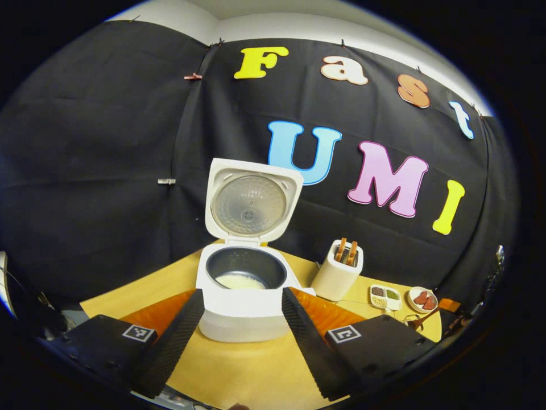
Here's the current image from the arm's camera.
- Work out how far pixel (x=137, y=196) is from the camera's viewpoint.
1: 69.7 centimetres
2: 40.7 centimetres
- 1
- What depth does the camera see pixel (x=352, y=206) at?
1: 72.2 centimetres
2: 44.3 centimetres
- 1
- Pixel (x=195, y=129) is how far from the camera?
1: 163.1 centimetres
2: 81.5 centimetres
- 2
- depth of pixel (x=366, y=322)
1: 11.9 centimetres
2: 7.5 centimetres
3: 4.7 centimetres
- 2
